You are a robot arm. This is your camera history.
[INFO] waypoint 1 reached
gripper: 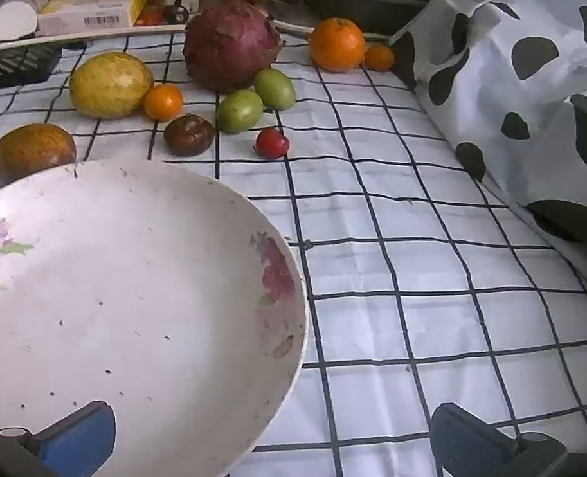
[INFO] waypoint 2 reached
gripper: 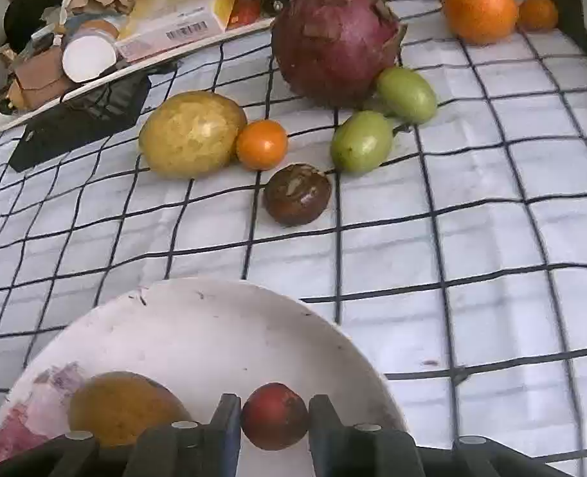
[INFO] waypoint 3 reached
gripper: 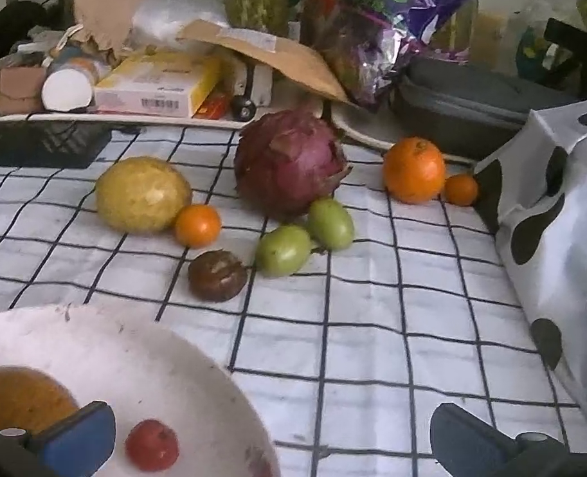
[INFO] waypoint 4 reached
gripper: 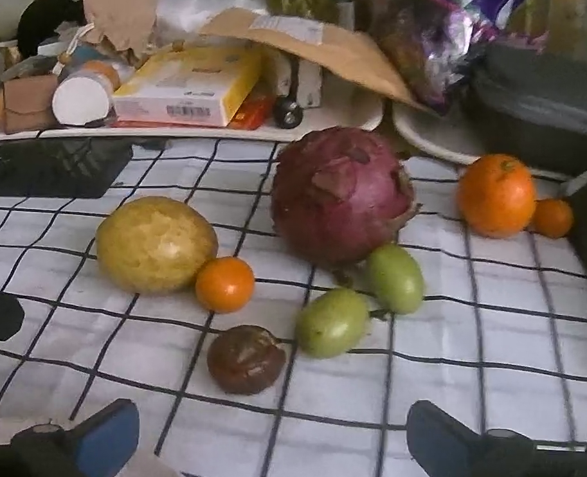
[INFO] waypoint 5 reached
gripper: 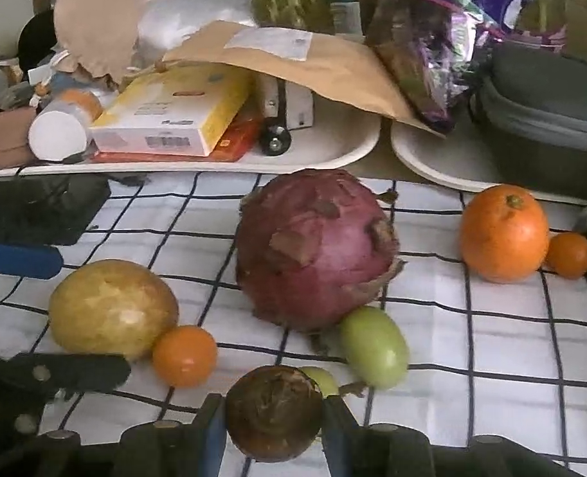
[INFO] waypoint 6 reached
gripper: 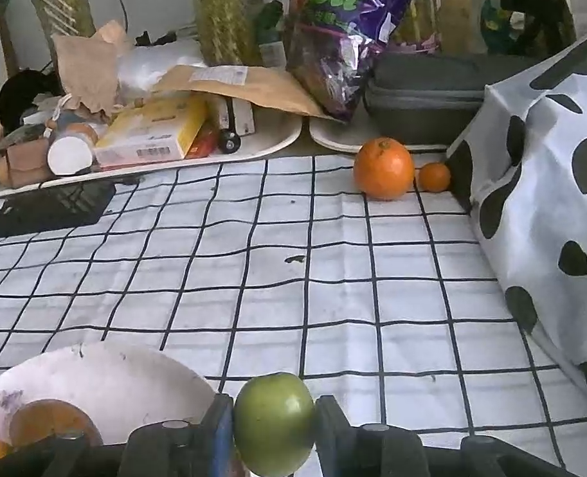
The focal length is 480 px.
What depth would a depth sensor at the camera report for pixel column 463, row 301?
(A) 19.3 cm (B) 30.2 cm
(B) 30.2 cm
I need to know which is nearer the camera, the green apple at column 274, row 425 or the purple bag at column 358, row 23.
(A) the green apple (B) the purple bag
(A) the green apple
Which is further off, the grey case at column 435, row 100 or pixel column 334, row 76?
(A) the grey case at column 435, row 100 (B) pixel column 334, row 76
(B) pixel column 334, row 76
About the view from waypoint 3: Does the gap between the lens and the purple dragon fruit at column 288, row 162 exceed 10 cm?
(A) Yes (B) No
(A) Yes
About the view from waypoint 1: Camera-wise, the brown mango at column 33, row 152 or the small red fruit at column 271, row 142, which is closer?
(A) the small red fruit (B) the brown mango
(B) the brown mango
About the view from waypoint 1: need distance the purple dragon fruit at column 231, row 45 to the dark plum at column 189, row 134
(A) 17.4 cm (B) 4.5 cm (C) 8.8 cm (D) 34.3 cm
(C) 8.8 cm
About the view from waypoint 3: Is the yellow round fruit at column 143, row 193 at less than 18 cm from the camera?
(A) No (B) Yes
(A) No
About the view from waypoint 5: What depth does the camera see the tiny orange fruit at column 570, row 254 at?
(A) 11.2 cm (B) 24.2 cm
(B) 24.2 cm
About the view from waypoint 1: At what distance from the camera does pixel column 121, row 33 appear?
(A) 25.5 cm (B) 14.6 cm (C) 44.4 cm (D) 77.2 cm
(C) 44.4 cm
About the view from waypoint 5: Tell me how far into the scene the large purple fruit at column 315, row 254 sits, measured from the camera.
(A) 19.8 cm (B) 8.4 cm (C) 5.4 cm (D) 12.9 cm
(A) 19.8 cm
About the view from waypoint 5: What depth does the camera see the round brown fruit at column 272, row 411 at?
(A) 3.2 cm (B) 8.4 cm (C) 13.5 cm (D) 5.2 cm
(C) 13.5 cm
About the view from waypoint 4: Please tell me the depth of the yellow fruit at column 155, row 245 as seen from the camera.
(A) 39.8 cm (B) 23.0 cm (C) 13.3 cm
(B) 23.0 cm
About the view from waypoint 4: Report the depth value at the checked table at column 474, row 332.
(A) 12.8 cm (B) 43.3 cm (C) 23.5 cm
(C) 23.5 cm
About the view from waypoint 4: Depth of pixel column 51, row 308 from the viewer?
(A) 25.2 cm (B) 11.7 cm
(A) 25.2 cm
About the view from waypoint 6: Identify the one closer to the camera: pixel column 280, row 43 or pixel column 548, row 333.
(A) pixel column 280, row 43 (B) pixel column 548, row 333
(B) pixel column 548, row 333
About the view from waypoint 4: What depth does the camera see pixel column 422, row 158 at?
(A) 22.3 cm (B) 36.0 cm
(B) 36.0 cm
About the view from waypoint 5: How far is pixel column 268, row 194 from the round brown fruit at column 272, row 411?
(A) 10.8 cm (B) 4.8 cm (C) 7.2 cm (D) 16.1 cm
(A) 10.8 cm
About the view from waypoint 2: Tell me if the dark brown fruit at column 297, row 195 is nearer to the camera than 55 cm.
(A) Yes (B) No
(A) Yes
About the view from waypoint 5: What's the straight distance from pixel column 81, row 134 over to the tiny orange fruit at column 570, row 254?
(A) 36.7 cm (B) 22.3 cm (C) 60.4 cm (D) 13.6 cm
(A) 36.7 cm
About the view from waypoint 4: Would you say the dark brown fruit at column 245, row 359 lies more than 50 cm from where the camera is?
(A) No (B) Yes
(A) No
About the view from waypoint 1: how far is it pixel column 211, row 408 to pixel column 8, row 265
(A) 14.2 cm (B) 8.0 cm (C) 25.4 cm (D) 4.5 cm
(A) 14.2 cm
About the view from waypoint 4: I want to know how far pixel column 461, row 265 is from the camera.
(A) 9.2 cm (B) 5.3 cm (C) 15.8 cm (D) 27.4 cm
(D) 27.4 cm
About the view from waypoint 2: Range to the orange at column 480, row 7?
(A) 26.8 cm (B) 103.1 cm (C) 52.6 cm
(A) 26.8 cm
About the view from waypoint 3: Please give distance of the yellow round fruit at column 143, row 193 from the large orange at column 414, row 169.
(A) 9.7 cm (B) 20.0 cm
(B) 20.0 cm
